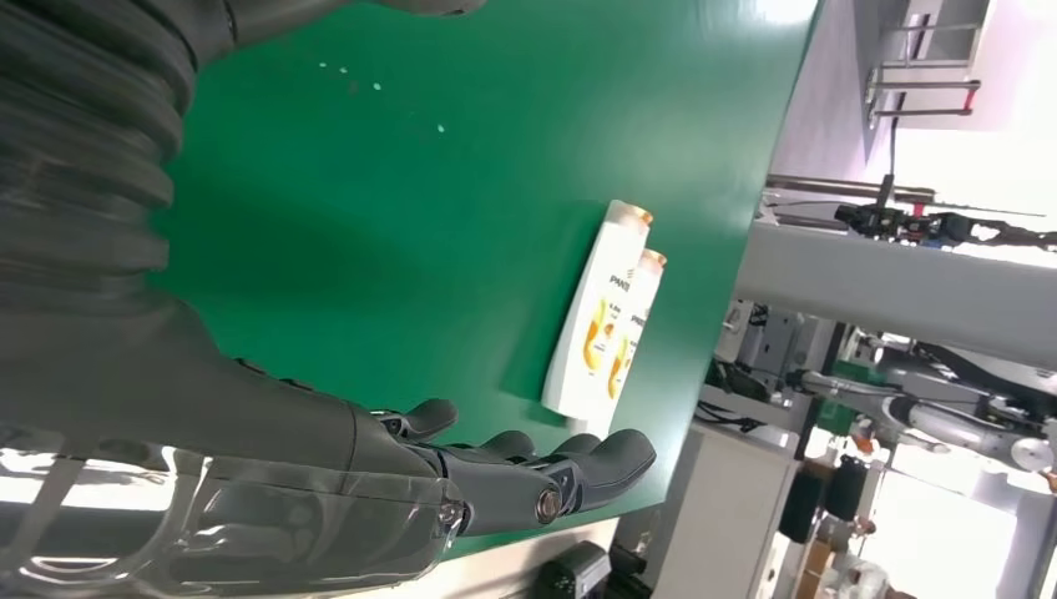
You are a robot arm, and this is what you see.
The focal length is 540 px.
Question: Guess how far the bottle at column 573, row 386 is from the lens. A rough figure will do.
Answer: Roughly 46 cm.

